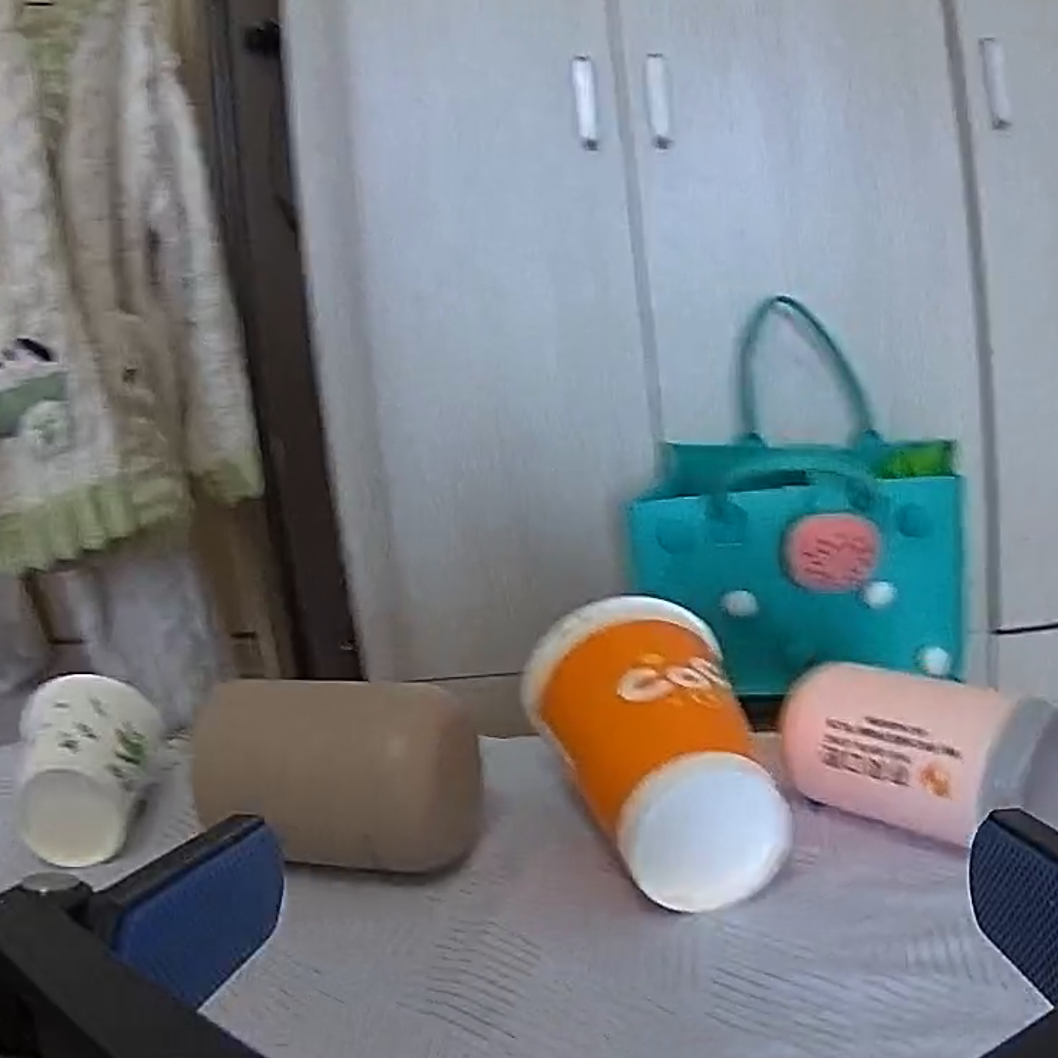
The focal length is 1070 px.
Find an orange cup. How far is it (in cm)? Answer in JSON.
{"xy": [621, 684], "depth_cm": 41.8}
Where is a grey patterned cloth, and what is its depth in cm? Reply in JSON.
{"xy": [502, 989], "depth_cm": 33.5}
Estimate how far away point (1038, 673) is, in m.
1.160
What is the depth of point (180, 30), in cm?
106.4
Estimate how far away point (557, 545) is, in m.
1.138
